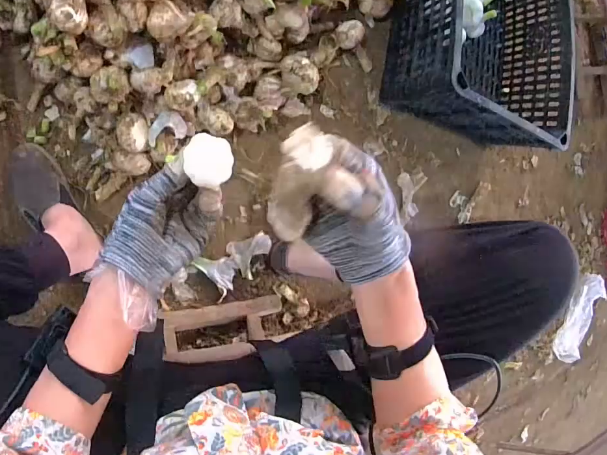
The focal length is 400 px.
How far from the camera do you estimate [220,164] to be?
1.059ft

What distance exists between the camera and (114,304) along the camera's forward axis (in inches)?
11.92

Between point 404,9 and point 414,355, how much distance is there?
1.955 feet

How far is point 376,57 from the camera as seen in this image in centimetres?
68.5

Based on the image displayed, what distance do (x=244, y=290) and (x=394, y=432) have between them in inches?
15.56

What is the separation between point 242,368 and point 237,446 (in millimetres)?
307

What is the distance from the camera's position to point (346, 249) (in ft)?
1.011

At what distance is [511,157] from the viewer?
0.834 m

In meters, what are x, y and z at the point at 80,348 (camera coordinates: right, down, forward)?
(-0.180, 0.107, 0.287)

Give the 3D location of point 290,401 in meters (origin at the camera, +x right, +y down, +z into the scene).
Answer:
(-0.005, 0.177, 0.382)

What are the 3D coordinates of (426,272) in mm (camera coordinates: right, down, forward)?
(138, 50, 430)

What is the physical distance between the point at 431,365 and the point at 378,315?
0.081 metres

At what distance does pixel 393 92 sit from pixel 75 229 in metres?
0.579

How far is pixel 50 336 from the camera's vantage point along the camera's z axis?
29.5 cm

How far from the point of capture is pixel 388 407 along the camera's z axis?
1.190 feet

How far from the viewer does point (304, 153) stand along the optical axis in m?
0.235

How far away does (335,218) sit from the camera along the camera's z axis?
30.1cm

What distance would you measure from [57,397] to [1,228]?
431 millimetres
